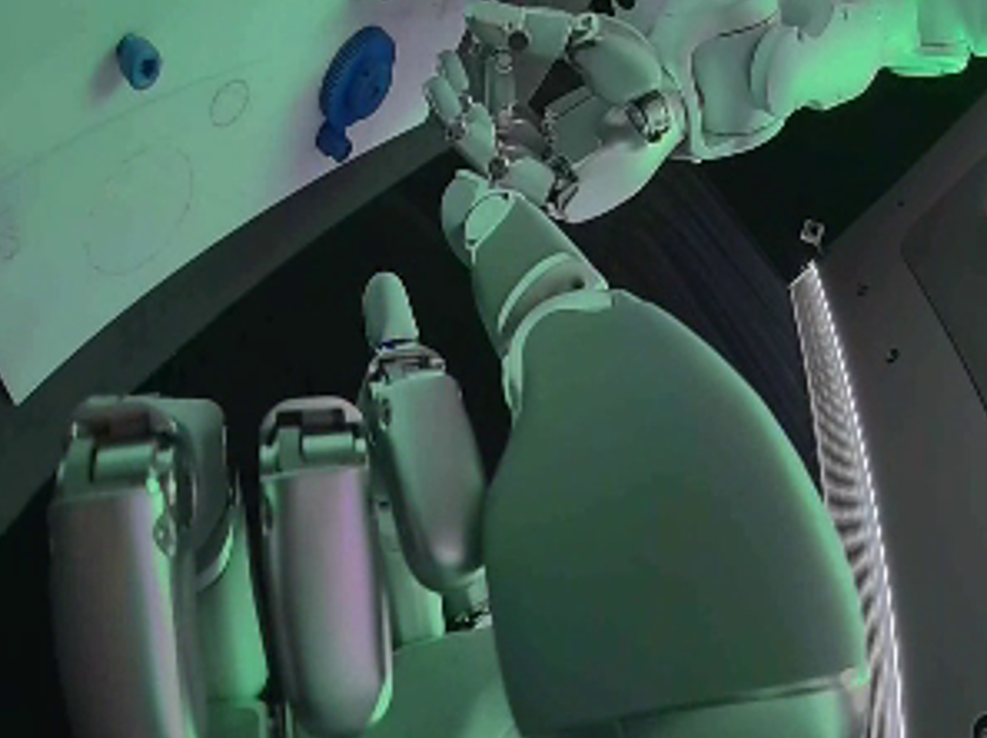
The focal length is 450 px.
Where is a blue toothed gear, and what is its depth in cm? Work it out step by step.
Pixel: (357, 81)
Opposite edges: (322, 150), (382, 31)
Size in the image = √((382 − 322)² + (150 − 31)²) = 133 px
Actual size ≈ 7.5 cm
Distance from the camera = focal length × actual size ÷ size in the image = 450 × 7.5 ÷ 133 = 25.4 cm
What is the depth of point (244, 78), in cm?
18.2
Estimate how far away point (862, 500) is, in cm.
164.5
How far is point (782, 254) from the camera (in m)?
2.682
